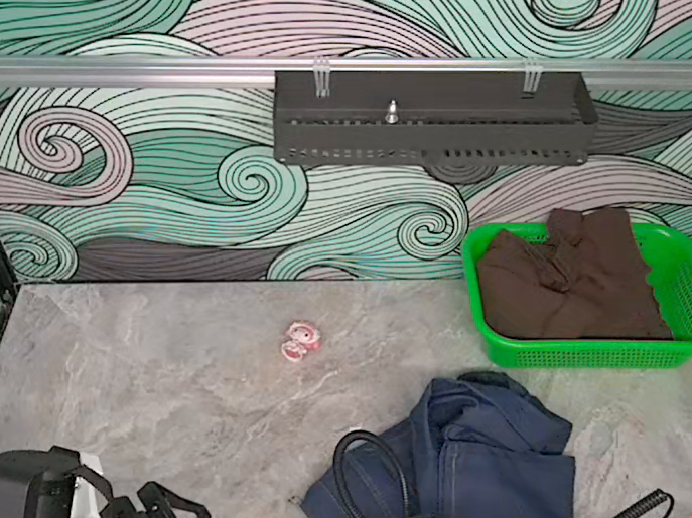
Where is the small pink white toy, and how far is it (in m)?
(301, 338), 1.133 m
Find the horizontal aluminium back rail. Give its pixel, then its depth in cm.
(610, 72), 99.2 cm
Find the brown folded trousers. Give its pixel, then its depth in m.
(590, 277), 1.161 m
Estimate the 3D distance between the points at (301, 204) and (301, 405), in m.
0.331
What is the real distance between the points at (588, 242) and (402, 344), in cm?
33.6
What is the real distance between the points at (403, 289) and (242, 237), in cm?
28.7
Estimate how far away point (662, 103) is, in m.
1.043
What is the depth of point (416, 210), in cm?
119.2
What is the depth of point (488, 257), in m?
1.187
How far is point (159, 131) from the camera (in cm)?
107.5
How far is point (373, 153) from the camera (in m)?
1.069
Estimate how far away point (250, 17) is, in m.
0.959
